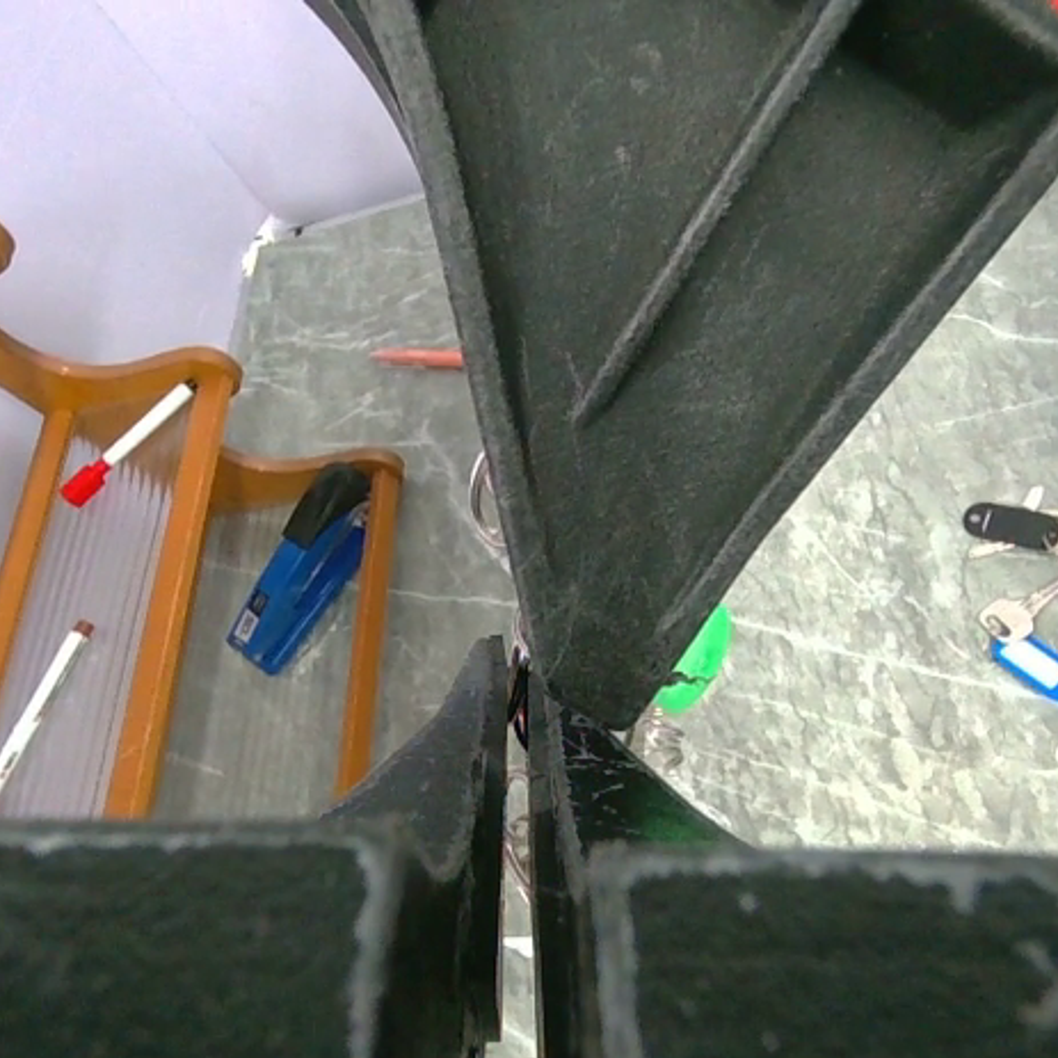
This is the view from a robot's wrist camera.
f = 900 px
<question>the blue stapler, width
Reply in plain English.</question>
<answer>2.1 in, roughly.</answer>
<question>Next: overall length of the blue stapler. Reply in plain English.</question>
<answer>Maybe 5.9 in.</answer>
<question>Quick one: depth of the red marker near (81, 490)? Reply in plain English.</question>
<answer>The red marker near (81, 490) sits about 21.1 in away.</answer>
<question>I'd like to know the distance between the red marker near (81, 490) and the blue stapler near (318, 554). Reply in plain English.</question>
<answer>roughly 6.0 in</answer>
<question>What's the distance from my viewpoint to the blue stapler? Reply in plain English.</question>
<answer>Estimated at 24.2 in.</answer>
